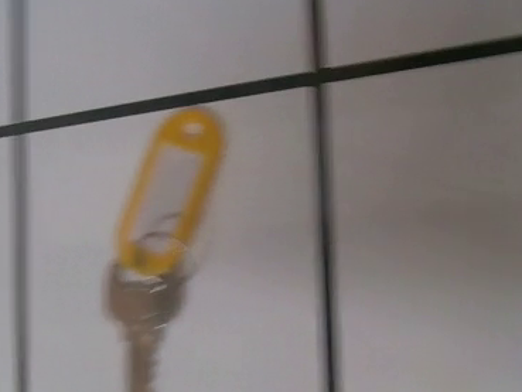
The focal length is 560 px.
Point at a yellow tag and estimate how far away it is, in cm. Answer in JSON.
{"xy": [169, 196], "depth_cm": 16.0}
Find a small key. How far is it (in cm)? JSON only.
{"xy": [143, 307], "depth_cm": 16.2}
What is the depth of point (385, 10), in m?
0.139
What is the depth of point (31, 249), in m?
0.179
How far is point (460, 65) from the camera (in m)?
0.132
